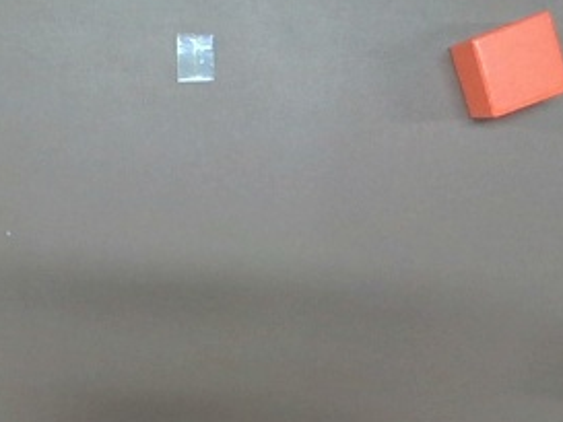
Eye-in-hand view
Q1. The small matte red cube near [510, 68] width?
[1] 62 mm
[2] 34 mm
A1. 1

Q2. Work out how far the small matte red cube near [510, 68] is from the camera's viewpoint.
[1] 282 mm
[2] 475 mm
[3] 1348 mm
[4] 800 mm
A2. 2

